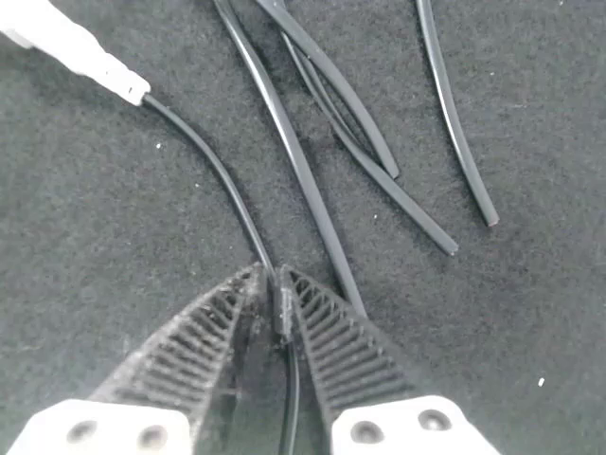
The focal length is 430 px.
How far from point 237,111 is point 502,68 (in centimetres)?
9.2

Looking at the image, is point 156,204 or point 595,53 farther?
point 595,53

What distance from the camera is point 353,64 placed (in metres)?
0.140

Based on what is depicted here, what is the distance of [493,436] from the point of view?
0.141 m

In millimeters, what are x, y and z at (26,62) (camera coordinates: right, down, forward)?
(-79, -46, 125)

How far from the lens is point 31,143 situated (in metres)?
0.124

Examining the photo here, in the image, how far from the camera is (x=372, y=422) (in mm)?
75

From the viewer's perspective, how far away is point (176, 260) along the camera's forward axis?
0.422 feet

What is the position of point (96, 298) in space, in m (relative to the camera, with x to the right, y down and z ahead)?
(-0.058, 0.022, 0.125)

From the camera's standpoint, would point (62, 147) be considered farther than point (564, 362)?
No

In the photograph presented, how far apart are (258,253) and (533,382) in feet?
0.333

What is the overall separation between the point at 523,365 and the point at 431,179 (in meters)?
0.069

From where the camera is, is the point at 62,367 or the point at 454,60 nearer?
the point at 62,367

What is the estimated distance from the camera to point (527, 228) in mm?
146

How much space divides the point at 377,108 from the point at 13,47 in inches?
4.34

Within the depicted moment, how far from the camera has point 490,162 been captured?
0.477ft

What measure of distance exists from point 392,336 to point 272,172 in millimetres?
65

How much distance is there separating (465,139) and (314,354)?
0.302 ft

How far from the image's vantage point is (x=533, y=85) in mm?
149

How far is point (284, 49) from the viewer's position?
137 millimetres

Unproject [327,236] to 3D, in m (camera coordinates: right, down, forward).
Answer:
(0.009, 0.005, 0.132)
